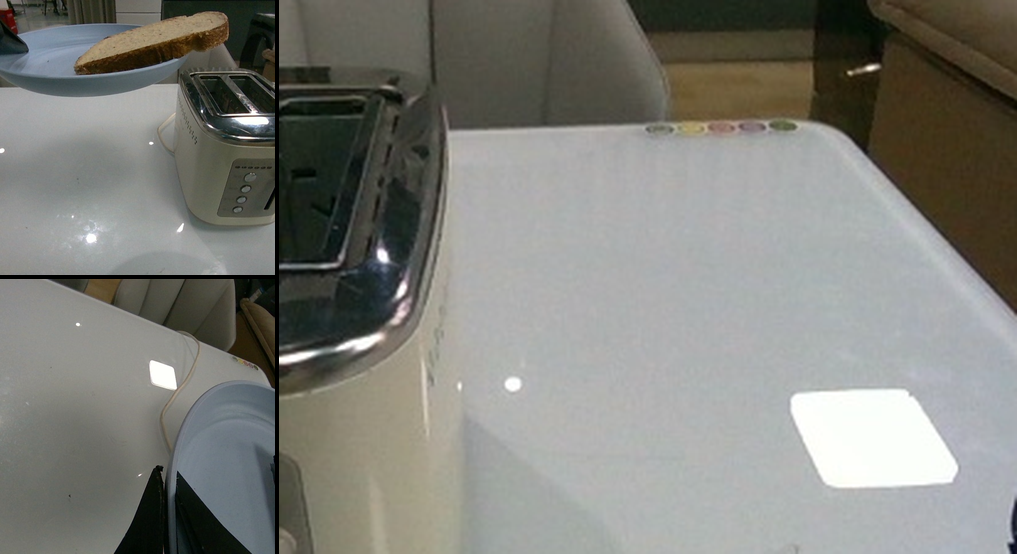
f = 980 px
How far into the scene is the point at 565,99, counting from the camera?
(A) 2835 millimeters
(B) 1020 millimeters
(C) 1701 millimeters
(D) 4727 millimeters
(B) 1020 millimeters
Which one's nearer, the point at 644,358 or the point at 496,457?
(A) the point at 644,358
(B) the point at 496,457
(B) the point at 496,457
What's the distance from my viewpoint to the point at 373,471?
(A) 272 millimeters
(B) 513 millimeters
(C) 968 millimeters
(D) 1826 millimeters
(A) 272 millimeters
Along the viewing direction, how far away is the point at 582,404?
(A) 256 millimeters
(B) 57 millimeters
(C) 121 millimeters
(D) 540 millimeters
(D) 540 millimeters
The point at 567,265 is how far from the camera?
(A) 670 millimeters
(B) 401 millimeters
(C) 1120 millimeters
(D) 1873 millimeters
(A) 670 millimeters
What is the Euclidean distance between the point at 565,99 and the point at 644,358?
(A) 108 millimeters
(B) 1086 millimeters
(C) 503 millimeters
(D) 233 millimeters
(C) 503 millimeters
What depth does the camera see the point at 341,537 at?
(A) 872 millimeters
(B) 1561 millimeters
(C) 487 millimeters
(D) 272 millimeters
(D) 272 millimeters
